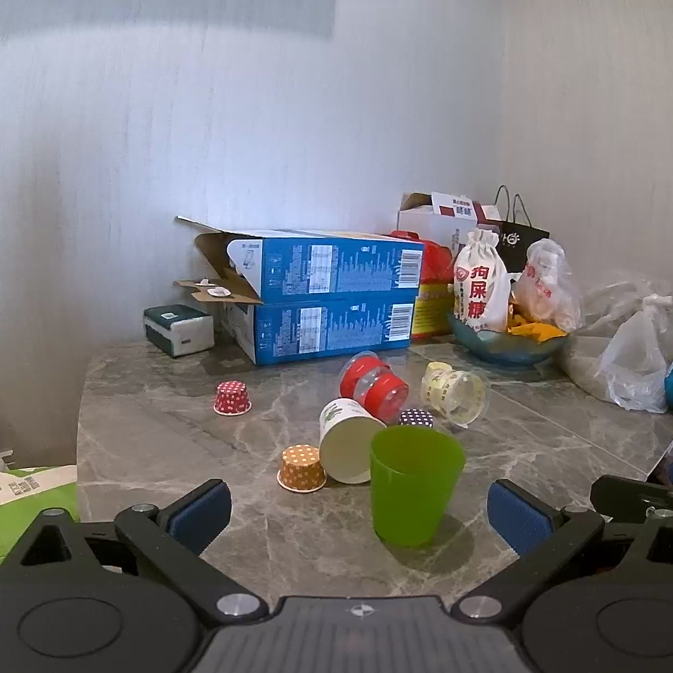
Input: Estimate the width of the green cup located at (405, 497): is it below 30 mm?
Output: No.
Input: To move the white paper cup located at (347, 425) onto the spot where the green cup located at (405, 497) is, which way and how far in camera left/right, up/down and forward/back?
Output: Right: 45 mm / down: 46 mm / back: 84 mm.
